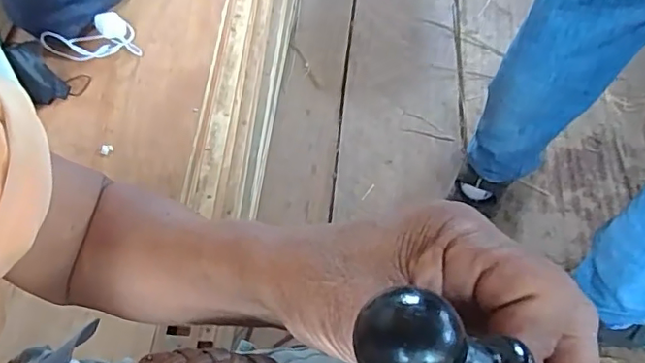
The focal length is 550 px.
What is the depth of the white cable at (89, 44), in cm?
86.7
